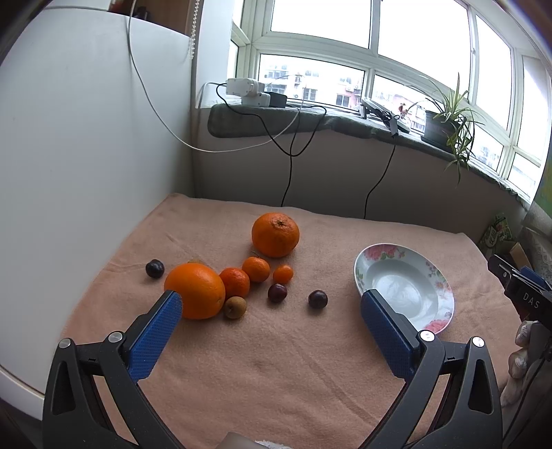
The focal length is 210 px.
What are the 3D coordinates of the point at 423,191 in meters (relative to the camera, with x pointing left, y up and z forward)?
(-0.463, 0.116, 0.521)

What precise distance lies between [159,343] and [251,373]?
0.144 meters

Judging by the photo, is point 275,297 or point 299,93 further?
point 299,93

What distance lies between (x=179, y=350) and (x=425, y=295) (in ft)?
1.158

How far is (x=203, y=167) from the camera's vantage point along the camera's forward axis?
0.559 meters

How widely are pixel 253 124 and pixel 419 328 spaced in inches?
20.88

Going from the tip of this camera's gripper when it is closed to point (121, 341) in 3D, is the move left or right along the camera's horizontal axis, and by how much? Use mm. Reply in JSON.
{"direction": "left", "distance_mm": 58}

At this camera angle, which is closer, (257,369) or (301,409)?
(301,409)

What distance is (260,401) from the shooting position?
6.01 inches

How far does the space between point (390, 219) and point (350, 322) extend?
17.94 inches

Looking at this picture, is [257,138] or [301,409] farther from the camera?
[257,138]

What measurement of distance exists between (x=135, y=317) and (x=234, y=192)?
17.28 inches

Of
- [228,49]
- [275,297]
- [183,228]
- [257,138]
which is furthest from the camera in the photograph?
[228,49]

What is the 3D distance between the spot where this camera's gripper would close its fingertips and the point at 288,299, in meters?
0.148

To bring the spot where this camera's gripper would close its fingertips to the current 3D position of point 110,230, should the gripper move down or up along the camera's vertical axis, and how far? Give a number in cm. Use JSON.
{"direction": "up", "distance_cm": 3.3}

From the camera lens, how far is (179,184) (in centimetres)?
50.2

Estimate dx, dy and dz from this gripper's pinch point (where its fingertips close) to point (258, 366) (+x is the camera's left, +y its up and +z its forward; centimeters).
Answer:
(1.3, -10.7, 5.6)

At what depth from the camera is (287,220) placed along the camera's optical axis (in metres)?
0.321

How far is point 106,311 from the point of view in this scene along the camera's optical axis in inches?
7.87

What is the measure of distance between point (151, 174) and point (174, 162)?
97 millimetres

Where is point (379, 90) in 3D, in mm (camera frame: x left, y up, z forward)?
(-666, 857, 977)

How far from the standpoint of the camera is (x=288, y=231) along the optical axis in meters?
0.308

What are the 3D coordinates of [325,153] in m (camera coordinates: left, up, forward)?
(-0.136, 0.191, 0.499)

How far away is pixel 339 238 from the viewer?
0.378 m

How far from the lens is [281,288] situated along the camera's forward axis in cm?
26.0

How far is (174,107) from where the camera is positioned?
38.5 cm

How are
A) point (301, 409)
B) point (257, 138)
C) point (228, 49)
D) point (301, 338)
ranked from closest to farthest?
point (301, 409), point (301, 338), point (257, 138), point (228, 49)
